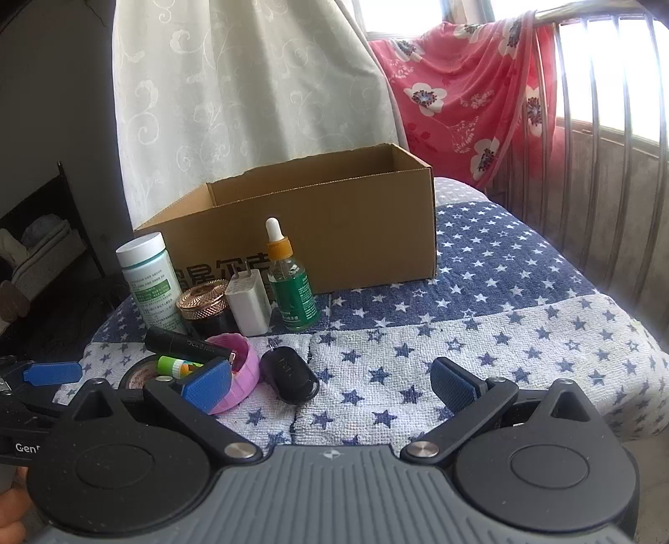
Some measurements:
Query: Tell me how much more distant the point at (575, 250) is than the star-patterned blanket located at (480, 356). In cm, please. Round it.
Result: 72 centimetres
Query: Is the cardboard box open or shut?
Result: The cardboard box is open at the top.
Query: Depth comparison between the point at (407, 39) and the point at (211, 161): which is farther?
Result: the point at (407, 39)
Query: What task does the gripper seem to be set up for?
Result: It seems to be set up for picking up the small items on the bed, perhaps to put them in the cardboard box.
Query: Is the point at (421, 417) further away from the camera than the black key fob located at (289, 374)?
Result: nope
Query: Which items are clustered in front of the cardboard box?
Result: A white bottle, a jar with a copper-coloured lid, a white block-shaped item, a green dropper bottle, a pink ring-shaped item, a black fob-like object and a few small tubes.
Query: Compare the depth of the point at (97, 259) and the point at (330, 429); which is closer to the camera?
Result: the point at (330, 429)
